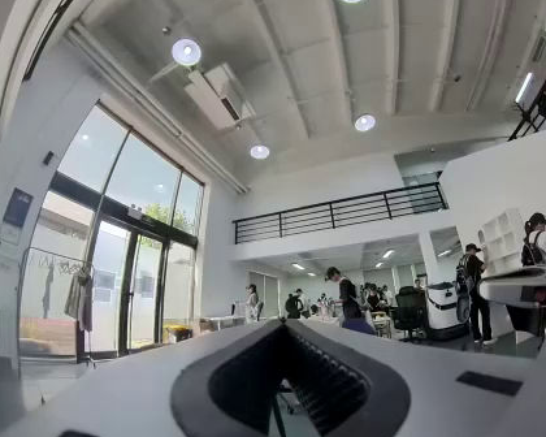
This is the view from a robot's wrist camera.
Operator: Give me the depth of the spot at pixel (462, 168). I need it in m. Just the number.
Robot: 3.1
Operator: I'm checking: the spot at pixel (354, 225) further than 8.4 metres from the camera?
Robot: no
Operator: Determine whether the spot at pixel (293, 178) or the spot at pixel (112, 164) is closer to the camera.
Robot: spot at pixel (112, 164)
